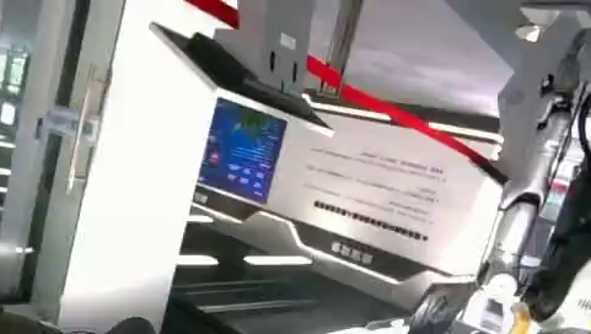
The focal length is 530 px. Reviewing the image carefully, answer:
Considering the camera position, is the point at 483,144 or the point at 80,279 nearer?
the point at 80,279

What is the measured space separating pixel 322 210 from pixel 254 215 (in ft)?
3.860

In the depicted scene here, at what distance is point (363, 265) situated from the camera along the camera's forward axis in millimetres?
7802

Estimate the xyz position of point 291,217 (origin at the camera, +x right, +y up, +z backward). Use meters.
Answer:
(-0.084, -0.810, -8.421)

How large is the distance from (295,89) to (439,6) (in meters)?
2.425

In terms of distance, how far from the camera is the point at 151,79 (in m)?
3.390

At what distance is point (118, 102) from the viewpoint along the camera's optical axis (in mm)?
3212

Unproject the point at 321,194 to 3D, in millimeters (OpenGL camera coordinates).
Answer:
(358, -432, -8214)

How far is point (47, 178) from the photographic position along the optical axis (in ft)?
11.510

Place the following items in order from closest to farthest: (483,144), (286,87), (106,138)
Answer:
(286,87), (106,138), (483,144)

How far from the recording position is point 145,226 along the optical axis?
3.593 metres

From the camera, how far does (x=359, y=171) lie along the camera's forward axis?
796.4 cm

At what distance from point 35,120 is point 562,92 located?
3197mm

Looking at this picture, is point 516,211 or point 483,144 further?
point 483,144

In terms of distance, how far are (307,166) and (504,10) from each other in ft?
16.999

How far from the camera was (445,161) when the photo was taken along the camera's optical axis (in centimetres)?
744.4

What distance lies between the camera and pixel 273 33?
1322 millimetres

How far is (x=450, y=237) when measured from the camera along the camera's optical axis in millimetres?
7324

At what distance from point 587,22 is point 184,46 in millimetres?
2682

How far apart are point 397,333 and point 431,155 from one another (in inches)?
123.15

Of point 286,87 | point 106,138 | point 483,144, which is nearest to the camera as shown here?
point 286,87

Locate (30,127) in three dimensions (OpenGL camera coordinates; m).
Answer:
(-1.885, 0.294, -3.588)

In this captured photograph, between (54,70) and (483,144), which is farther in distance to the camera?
(483,144)
